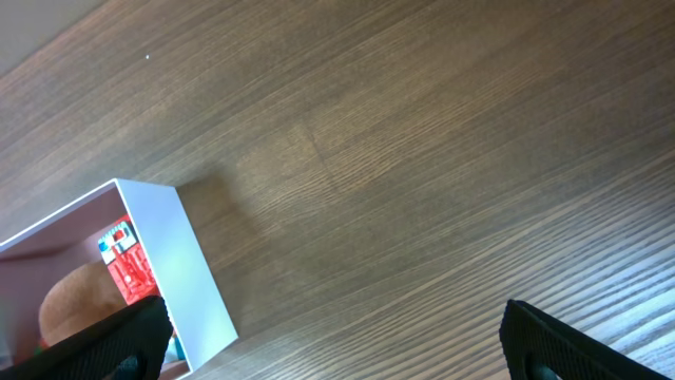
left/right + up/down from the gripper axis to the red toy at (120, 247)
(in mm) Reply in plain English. The sideways and vertical offset from the gripper's axis to the red toy at (120, 247) is 212 millimetres left and 121 millimetres down.
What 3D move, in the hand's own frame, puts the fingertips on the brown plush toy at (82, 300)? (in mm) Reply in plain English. In the end effector's own frame, reaching the brown plush toy at (82, 300) takes a move of 245 millimetres left, 163 millimetres down and 180 millimetres forward.
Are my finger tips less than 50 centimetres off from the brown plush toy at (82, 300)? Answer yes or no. Yes
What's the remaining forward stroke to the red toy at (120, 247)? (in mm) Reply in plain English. The red toy at (120, 247) lies ahead of the gripper tips, along the gripper axis, by 207 millimetres.
